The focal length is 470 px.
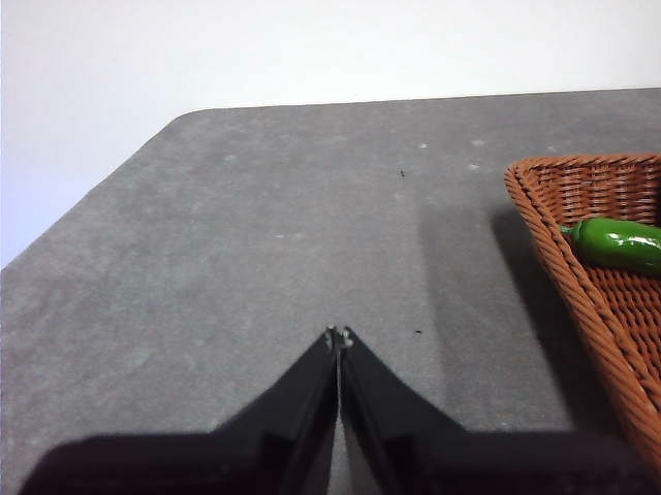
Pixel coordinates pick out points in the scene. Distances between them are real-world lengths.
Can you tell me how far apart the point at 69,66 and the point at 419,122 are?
53.9 centimetres

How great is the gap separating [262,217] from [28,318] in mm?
198

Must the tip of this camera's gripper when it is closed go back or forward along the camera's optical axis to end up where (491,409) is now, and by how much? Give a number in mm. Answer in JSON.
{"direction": "forward", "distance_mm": 114}

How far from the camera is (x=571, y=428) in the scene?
0.234 metres

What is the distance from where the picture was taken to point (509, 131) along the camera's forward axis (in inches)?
23.04

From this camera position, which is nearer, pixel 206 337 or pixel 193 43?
pixel 206 337

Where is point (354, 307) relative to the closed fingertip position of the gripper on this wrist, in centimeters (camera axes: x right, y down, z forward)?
(1.1, 1.4, 18.9)

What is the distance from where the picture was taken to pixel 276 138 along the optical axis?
24.60 inches

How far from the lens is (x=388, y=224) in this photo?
1.351ft

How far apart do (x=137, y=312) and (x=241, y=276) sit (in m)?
0.076

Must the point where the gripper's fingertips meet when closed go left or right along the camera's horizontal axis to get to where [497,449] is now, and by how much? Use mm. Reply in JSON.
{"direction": "right", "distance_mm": 18}

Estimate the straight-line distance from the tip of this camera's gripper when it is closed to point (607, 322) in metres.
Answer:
0.141

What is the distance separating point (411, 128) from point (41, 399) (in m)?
0.505

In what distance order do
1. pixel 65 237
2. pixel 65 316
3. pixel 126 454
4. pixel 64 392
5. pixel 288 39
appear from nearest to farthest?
1. pixel 126 454
2. pixel 64 392
3. pixel 65 316
4. pixel 65 237
5. pixel 288 39

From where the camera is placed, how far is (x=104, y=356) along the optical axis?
0.969ft

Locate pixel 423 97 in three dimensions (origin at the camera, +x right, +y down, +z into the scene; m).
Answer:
(0.132, -0.234, 0.726)

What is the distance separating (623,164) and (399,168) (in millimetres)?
218

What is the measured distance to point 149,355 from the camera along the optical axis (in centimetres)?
29.4

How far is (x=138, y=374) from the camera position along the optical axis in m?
0.281

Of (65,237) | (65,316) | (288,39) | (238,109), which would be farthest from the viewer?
(238,109)

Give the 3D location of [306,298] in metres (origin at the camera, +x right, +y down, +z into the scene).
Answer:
(-0.023, 0.036, 0.332)

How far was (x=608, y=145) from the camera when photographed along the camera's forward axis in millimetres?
528

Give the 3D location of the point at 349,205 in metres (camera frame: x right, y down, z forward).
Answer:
(0.011, -0.041, 0.446)

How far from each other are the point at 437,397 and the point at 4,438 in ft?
0.760

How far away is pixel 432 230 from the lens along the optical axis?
0.399 metres

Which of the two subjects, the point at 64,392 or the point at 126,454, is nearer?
the point at 126,454

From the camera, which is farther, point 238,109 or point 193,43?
point 238,109
